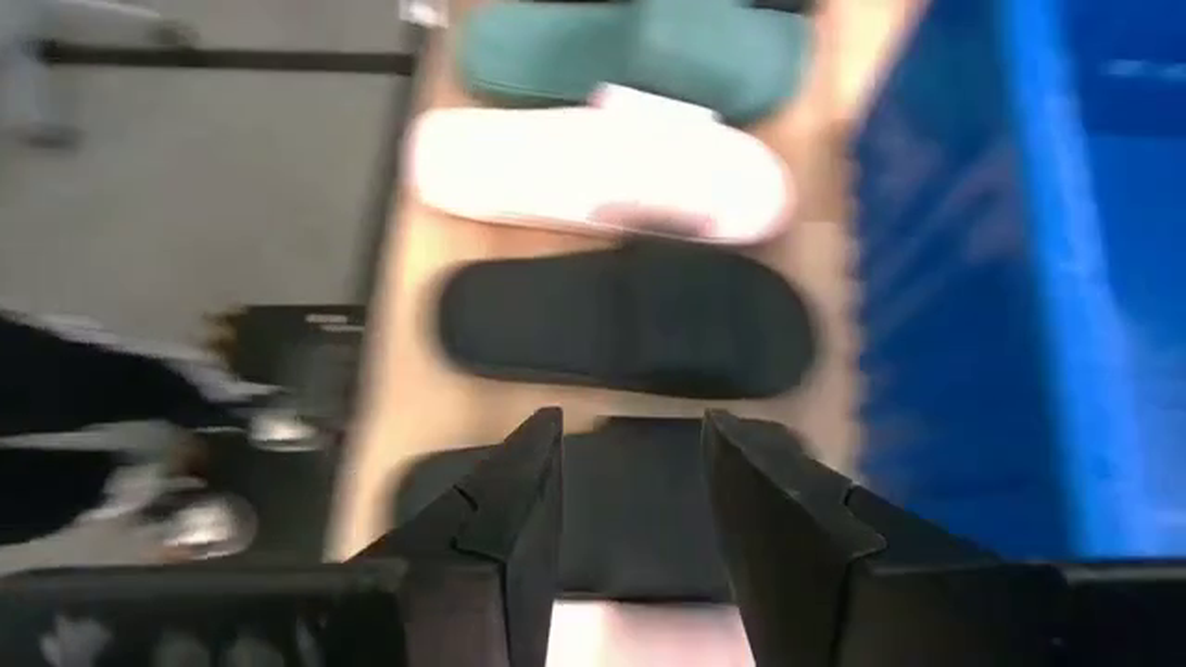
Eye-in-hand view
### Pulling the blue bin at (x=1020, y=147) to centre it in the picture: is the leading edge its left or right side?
left

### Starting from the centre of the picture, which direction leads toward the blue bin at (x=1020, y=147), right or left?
right

